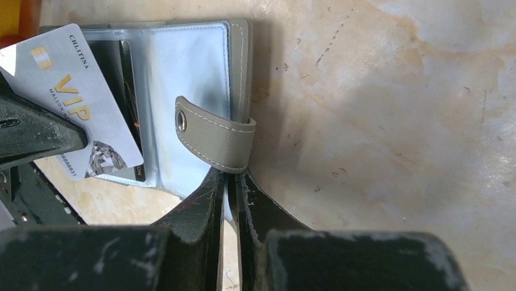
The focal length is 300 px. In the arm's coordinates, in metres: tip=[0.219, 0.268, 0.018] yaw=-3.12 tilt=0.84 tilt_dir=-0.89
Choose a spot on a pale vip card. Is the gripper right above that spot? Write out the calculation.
Pale vip card: pixel (49, 68)
Going straight down, the gripper lands at: (239, 163)
Error right in the picture ≈ -0.098 m
Error up in the picture ≈ 0.046 m
Picture right, in the arm's axes = (cos(yaw), sin(yaw)) = (cos(-3.12), sin(-3.12)) = (-1.000, -0.022)
Picture up, in the arm's axes = (-sin(yaw), cos(yaw)) = (0.022, -1.000)
Move = error right × picture right + error up × picture up = -0.098 × (-1.000, -0.022) + 0.046 × (0.022, -1.000) = (0.099, -0.044) m
New position = tip + move = (0.219, 0.268) + (0.099, -0.044) = (0.318, 0.224) m
Length of the move = √(0.099² + (-0.044)²) = 0.108 m
Lined up (within 0.02 m)? 0.108 ≥ 0.02, so no
